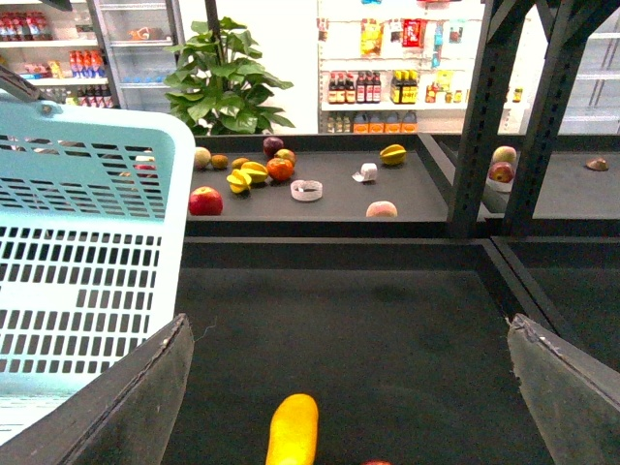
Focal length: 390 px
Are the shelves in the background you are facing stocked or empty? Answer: Stocked
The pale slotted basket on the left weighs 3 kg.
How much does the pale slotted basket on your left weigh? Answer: 3 kg
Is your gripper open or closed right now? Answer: My gripper is open.
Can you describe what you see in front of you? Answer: I see a store-like scene with a dark surface, a pale slotted basket on the left, a rounded yellow-orange item near the bottom, and fruit, a leafy plant and shelves in the background.
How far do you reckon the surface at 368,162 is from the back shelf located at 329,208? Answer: approximately 37.6 centimetres
